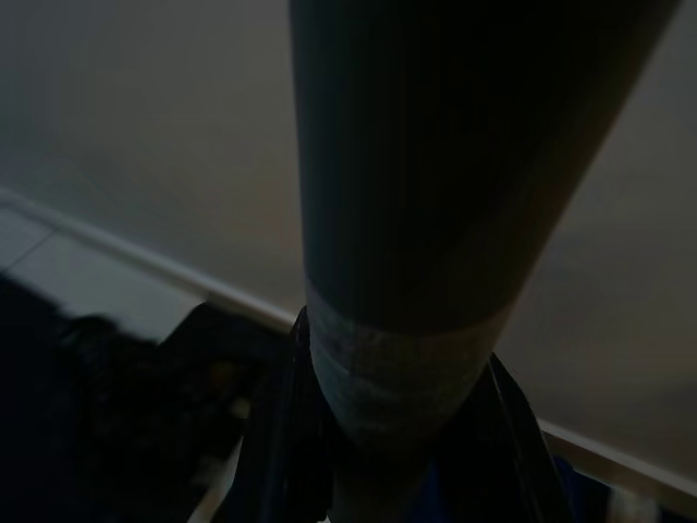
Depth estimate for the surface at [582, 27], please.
37mm
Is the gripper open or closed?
Its fingers are apart, with the lower end of a thick cylindrical object between them.
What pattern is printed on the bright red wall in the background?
The wall isn't bright red; it's a plain, dim grey.
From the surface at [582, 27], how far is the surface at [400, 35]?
16mm
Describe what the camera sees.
The view is very dark, with a thick, smooth cylindrical object filling the middle and a paler band near its lower end. Dark gripper fingers sit on either side of its lower end. Behind it are a plain wall with a pale strip along its base, some light floor tiles at the left and a dark, blurry heap at the lower left.
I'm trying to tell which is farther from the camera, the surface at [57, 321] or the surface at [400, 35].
the surface at [57, 321]
